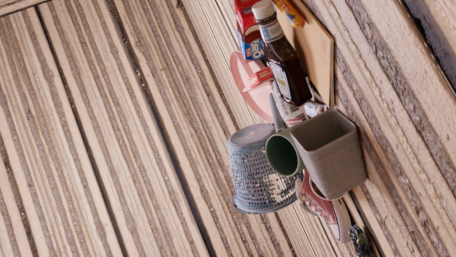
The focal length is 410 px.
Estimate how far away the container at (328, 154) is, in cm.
69.0
